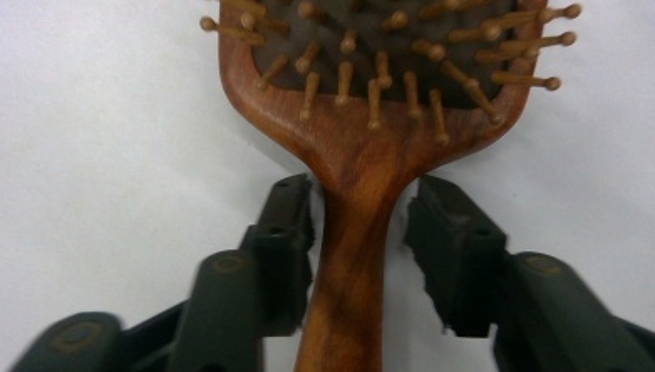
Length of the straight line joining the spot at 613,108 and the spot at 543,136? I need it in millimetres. Straight line: 23 millimetres.
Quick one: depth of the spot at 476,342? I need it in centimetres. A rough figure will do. Maybe 12 centimetres.
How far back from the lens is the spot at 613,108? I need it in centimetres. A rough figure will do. Approximately 11 centimetres.
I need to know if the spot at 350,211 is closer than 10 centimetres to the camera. yes
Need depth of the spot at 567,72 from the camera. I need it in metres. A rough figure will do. 0.11 metres.
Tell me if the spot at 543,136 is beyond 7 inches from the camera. no
